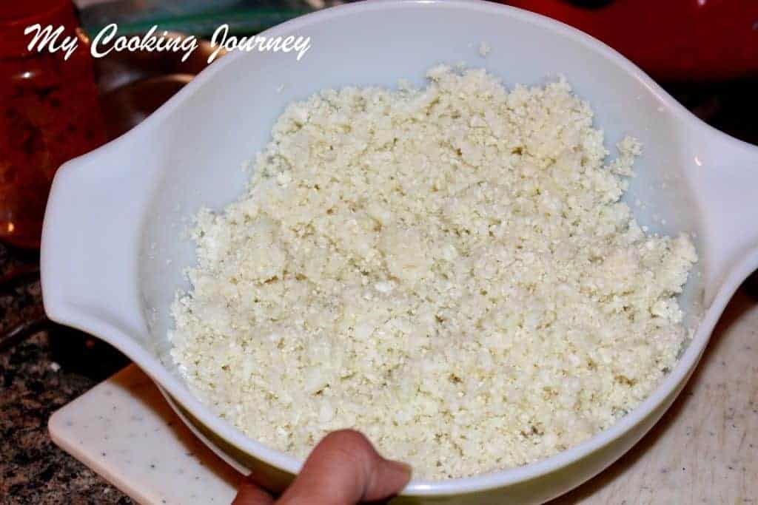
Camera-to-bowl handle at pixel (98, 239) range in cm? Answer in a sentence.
I'd estimate 51.6 cm.
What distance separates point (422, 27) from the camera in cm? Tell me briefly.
About 60.3 cm from the camera.
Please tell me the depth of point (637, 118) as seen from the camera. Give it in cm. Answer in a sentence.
It's 57.5 cm away.
